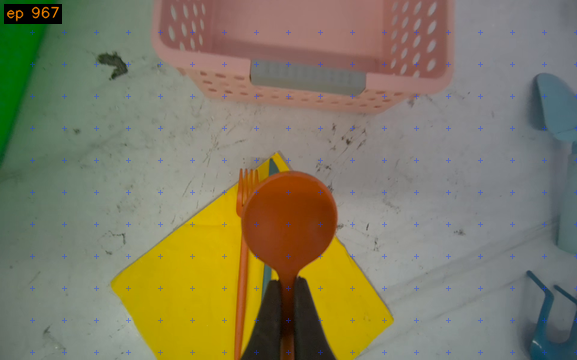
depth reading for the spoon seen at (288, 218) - 8.5cm
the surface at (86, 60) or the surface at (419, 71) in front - the surface at (419, 71)
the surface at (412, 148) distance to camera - 22.7cm
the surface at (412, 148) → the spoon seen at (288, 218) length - 20.5cm
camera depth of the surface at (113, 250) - 19.4cm
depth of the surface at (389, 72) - 21.6cm
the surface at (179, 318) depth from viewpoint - 19.3cm
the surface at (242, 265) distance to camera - 19.8cm
